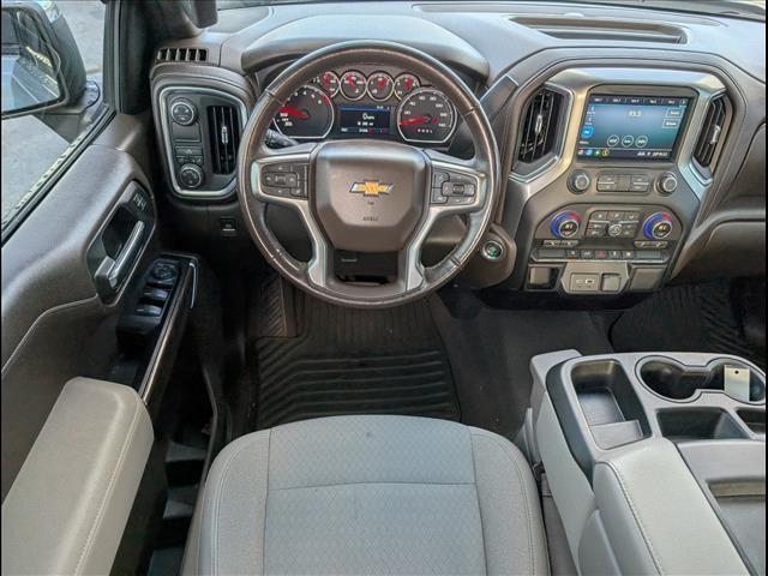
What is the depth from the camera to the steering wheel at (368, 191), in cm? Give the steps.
Edges: (368, 42), (368, 308)
Real size parallel to the image plane ≈ 39.8 cm
Size in the image = 308 - 42 = 266 px
Focal length ≈ 530 px
Distance = focal length * real size / size in the image = 530 * 39.8 / 266 = 79.3 cm
